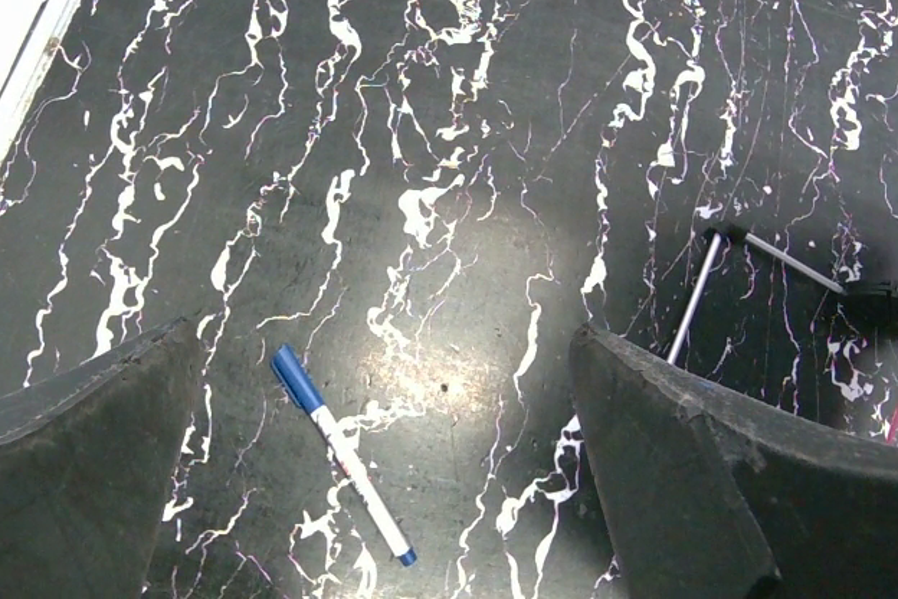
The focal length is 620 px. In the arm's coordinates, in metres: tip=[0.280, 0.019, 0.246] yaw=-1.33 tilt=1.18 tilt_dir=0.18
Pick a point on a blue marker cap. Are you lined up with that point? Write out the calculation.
Blue marker cap: at (289, 372)
Going straight down, the gripper lands at: (331, 402)
Offset right in the picture ≈ -0.025 m
Offset up in the picture ≈ 0.016 m
Picture right, in the arm's axes = (cos(yaw), sin(yaw)) = (cos(-1.33), sin(-1.33)) = (0.238, -0.971)
Picture up, in the arm's axes = (-sin(yaw), cos(yaw)) = (0.971, 0.238)
Move = offset right · picture right + offset up · picture up = -0.025 · (0.238, -0.971) + 0.016 · (0.971, 0.238) = (0.010, 0.028) m
Goal = tip + move = (0.280, 0.019) + (0.010, 0.028) = (0.290, 0.047) m
Length of the move = √(0.010² + 0.028²) = 0.030 m
Lined up (within 0.02 m)? 0.030 ≥ 0.02, so no
